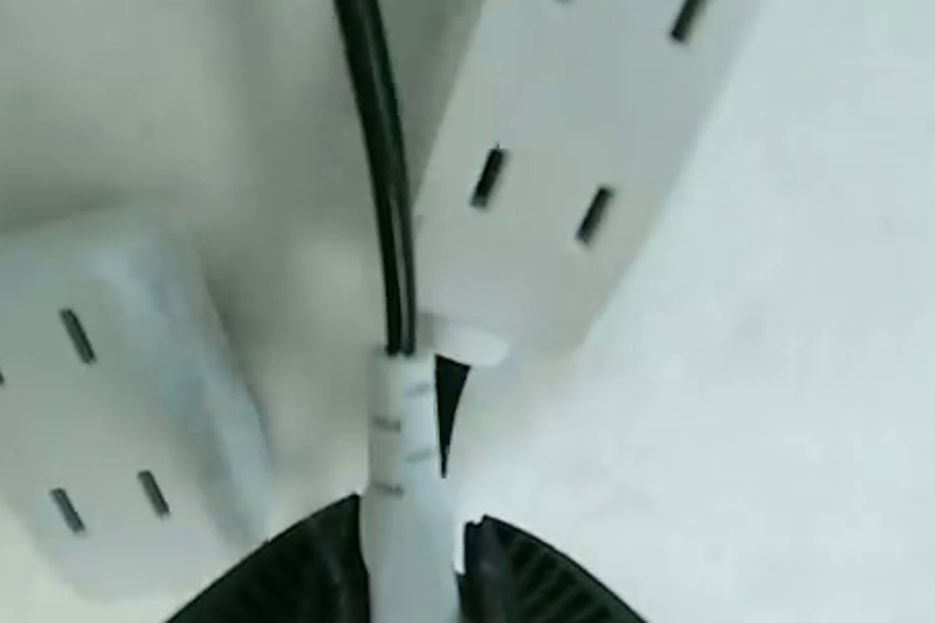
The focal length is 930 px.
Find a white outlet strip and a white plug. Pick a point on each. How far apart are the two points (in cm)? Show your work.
White outlet strip: pixel (605, 25), depth ≈ 9.2 cm
White plug: pixel (106, 407), depth ≈ 11.3 cm
Offset in the image plane ≈ 6.8 cm
Depth offset = 11.3 - 9.2 = 2.1 cm
Total distance = √(offset in the image plane² + depth offset²) = √(6.8² + 2.1²) = 7.1 cm
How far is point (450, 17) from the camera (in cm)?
10.9
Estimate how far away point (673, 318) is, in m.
0.128
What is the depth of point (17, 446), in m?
0.115
